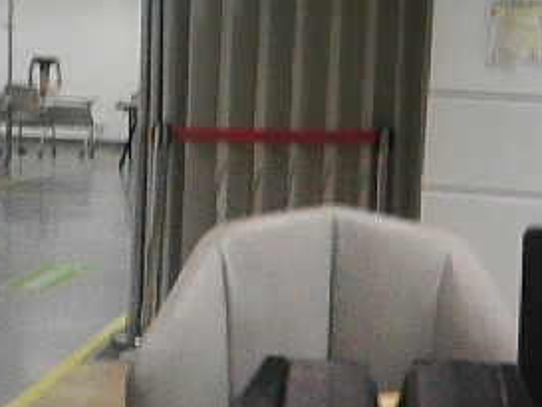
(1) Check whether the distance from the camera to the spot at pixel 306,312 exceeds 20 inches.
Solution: Yes.
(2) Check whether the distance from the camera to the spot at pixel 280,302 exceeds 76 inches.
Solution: No.
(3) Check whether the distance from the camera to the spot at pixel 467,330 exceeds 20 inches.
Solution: Yes.
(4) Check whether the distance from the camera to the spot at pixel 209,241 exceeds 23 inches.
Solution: Yes.
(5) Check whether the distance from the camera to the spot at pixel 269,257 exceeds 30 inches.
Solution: Yes.
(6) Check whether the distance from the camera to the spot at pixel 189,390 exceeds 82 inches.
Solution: No.
